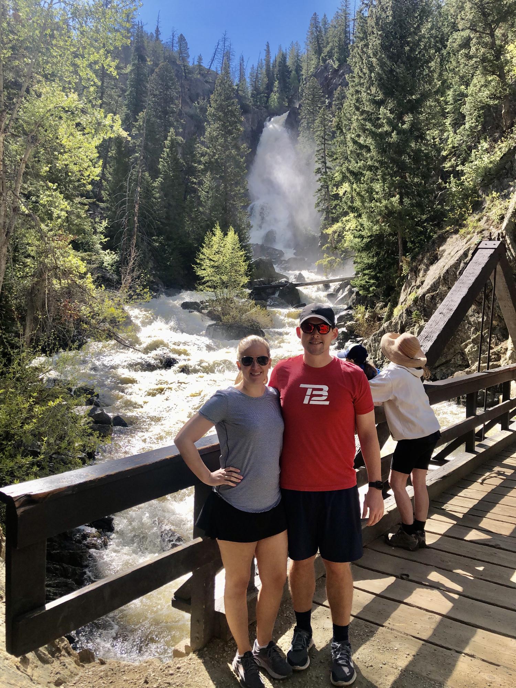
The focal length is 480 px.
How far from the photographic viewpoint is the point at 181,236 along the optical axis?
3881 cm

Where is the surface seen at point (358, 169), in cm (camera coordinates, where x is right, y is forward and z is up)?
(490, 2352, 852)

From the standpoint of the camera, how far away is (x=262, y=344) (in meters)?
2.11

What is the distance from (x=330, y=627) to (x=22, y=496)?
1776mm

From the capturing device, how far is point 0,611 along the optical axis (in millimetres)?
3926

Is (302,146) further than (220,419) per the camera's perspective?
Yes

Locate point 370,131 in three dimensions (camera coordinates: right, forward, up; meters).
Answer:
(5.17, 22.12, 9.76)

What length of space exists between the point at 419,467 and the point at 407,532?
470mm

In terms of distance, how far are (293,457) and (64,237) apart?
552 inches

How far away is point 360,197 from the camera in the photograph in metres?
22.4

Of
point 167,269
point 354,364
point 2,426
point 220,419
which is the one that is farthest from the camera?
point 167,269

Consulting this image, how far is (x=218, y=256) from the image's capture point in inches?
1235

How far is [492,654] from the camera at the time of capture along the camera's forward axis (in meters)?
2.30

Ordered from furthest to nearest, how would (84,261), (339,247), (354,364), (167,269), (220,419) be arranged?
(167,269) → (339,247) → (84,261) → (354,364) → (220,419)

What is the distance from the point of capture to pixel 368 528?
11.2 feet

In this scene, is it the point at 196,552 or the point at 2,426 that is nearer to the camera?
the point at 196,552

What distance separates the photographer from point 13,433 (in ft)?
30.5

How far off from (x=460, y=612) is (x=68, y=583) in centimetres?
651

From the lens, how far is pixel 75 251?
13969 mm

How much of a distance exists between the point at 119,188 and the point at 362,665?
3842cm

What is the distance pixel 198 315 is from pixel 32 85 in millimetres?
18780

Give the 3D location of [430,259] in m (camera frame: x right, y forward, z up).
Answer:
(6.59, 18.38, 3.21)

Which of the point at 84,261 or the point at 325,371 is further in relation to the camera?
the point at 84,261
